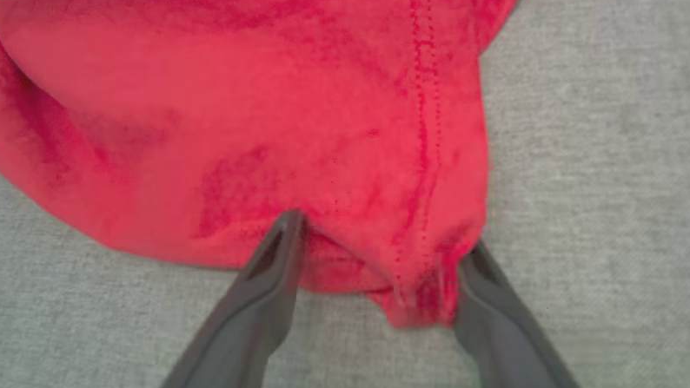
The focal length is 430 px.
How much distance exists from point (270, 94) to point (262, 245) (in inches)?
2.01

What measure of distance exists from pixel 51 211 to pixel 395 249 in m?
0.108

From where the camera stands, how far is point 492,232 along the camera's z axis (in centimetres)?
9.8

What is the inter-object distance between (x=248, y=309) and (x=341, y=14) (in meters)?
0.090

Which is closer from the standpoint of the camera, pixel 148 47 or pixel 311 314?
pixel 311 314

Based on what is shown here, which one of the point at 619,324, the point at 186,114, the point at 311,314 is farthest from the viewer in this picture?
the point at 186,114

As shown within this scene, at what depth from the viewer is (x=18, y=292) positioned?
13.2 centimetres

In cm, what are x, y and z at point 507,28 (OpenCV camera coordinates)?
(4.8, -4.9, 12.3)

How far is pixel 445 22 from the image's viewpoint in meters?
0.119

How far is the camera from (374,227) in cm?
10.4

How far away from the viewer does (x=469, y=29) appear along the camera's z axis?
4.69 inches

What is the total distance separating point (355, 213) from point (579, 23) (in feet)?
0.277

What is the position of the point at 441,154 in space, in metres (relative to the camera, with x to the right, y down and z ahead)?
(0.025, -0.010, 0.109)

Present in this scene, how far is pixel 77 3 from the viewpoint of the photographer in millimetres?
147

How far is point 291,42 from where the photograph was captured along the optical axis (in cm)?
13.1

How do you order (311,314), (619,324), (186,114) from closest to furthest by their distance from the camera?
(619,324) → (311,314) → (186,114)

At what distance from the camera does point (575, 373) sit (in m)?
0.081

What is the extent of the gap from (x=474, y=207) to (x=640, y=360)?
0.151ft

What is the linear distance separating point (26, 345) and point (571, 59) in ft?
0.565

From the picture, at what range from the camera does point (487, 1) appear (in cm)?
12.4

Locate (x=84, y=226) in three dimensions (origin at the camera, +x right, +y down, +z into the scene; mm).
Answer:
(-77, 10, 131)

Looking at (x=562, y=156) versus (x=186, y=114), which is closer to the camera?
(x=562, y=156)
